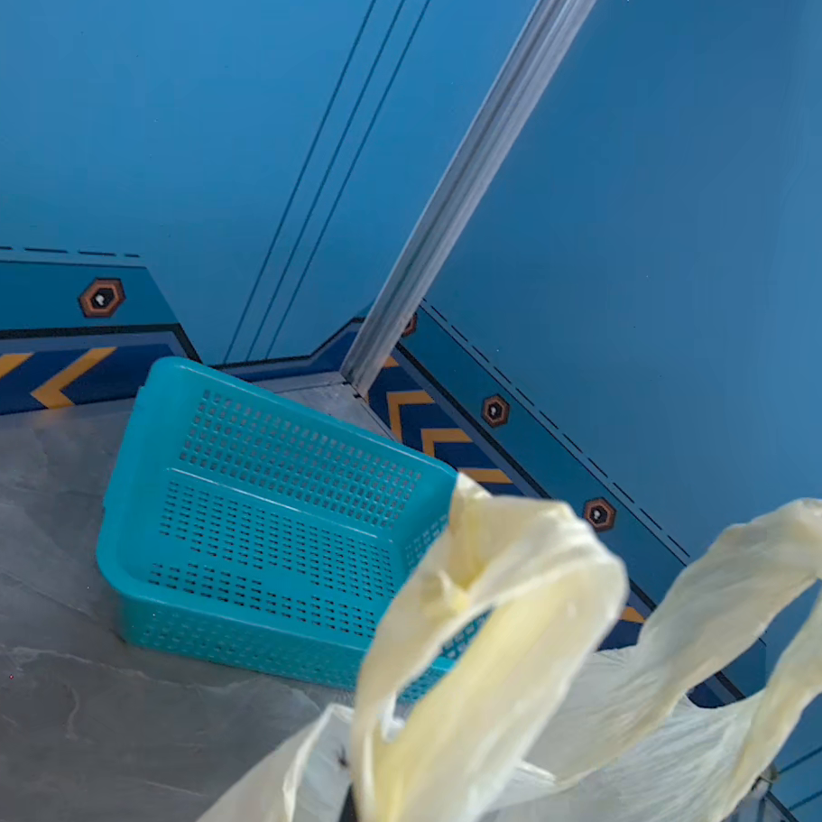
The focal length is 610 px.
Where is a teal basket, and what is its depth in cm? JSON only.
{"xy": [275, 518], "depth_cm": 64.8}
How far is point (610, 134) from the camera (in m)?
0.724
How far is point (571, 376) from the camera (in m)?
0.809
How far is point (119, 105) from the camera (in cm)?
46.9
